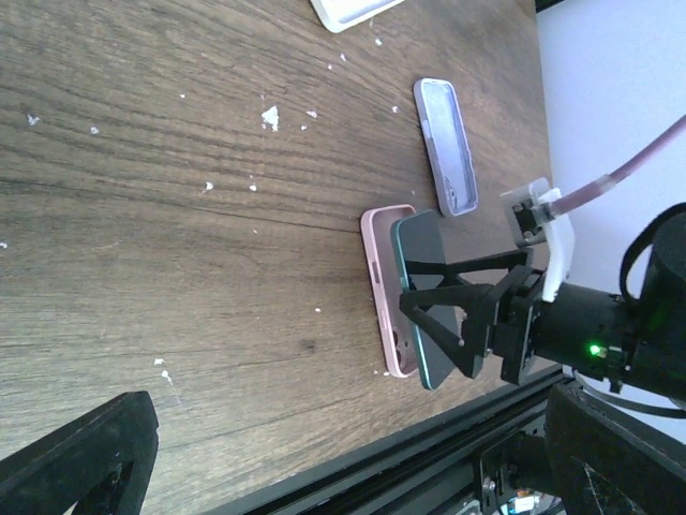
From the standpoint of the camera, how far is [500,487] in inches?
18.53

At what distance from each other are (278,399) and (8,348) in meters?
0.16

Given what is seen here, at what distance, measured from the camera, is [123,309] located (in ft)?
0.73

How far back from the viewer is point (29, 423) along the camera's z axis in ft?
0.62

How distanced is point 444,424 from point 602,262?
48.9cm

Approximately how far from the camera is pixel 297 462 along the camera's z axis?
29.5 centimetres

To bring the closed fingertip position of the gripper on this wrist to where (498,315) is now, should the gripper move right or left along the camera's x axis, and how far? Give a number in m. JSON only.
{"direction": "right", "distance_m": 0.099}

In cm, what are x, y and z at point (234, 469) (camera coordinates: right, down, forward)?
(-7.0, 13.0, 26.0)

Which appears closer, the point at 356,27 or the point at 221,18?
the point at 221,18

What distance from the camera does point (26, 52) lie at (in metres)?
0.20

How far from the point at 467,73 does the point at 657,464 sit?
57.0 centimetres

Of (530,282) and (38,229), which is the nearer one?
(38,229)

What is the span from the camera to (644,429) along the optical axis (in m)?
0.07

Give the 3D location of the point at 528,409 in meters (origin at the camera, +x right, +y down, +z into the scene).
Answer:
(0.248, 0.202, 0.569)

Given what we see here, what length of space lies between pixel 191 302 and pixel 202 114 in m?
0.12

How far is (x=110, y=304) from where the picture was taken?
21.9 centimetres

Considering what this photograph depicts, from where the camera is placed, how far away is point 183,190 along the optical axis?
0.832ft

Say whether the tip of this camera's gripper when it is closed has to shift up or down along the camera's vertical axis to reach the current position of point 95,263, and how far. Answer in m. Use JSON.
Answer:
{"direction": "up", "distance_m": 0.034}

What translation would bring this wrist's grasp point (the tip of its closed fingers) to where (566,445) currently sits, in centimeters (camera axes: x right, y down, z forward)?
(4.4, 0.3, -1.0)

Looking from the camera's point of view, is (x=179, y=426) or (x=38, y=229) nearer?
(x=38, y=229)

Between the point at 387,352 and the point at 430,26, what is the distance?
38.0cm

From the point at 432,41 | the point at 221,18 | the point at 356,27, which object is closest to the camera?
the point at 221,18

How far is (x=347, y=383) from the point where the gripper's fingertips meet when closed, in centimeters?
25.0

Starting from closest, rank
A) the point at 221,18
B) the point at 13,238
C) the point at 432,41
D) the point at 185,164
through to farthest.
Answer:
the point at 13,238 → the point at 185,164 → the point at 221,18 → the point at 432,41

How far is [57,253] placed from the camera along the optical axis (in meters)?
0.20

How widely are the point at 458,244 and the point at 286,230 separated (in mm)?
248

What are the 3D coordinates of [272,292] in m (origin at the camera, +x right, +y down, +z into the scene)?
(-0.052, 0.022, 0.293)
